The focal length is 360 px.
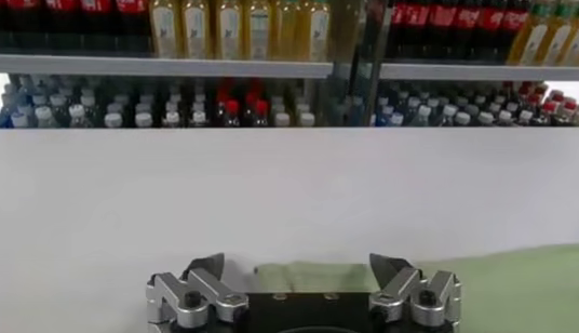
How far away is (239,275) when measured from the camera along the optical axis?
0.708ft

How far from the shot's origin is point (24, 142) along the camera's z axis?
1.042 ft

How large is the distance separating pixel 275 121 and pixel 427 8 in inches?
18.64

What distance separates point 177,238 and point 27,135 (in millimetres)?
212

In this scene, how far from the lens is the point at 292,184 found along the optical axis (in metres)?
0.30

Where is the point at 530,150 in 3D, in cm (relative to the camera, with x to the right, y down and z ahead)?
(26.8, -1.7, 40.4)

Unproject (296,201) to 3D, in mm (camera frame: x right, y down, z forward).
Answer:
(5, 28, 285)

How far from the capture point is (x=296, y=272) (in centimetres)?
22.2

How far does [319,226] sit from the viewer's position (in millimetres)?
262

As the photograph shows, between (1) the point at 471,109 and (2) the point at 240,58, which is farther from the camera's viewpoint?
(1) the point at 471,109

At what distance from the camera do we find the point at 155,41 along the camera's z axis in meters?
0.82

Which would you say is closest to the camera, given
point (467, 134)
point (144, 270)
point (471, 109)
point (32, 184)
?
point (144, 270)

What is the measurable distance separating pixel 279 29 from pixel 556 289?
775mm

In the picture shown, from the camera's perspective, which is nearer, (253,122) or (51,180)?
(51,180)

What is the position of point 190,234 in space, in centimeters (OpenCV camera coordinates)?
(-6.8, 4.6, 24.1)

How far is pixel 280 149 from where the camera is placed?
1.157 feet

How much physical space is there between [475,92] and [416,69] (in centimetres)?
45.7

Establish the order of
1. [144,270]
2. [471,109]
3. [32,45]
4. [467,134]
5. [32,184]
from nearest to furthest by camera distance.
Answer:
[144,270] → [32,184] → [467,134] → [32,45] → [471,109]

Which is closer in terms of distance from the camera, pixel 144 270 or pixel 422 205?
pixel 144 270

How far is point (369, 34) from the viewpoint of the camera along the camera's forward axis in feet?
2.59

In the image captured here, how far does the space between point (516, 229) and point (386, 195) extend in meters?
0.10

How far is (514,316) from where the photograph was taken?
0.693 feet

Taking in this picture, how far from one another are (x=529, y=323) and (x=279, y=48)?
2.598 feet
